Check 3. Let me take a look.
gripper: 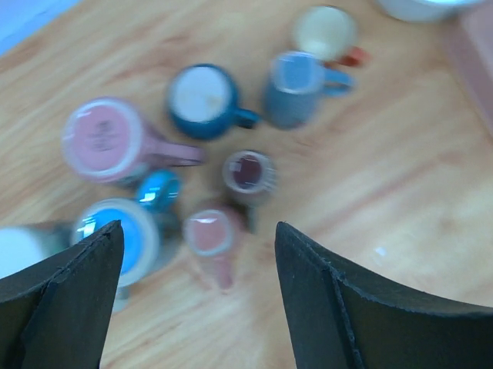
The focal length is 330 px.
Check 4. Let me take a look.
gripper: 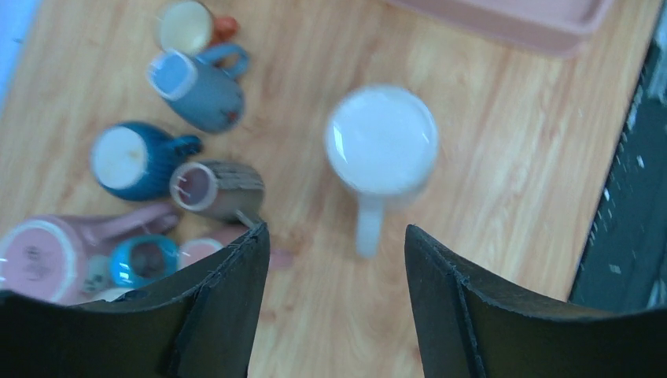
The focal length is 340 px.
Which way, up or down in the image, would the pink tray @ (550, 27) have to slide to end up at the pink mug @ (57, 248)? Down.
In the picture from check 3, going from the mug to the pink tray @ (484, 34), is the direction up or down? Up.
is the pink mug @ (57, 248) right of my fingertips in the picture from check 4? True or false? False.
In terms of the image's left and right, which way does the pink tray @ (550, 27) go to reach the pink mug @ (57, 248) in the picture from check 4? Left.
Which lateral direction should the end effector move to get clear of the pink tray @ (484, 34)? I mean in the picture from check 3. Left.
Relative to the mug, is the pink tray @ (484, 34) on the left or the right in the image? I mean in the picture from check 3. Right.
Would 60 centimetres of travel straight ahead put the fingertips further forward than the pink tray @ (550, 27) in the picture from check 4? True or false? True.
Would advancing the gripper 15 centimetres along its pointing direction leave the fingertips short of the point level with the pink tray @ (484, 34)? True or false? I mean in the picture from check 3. True.
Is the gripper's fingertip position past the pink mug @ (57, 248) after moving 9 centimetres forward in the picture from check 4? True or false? True.
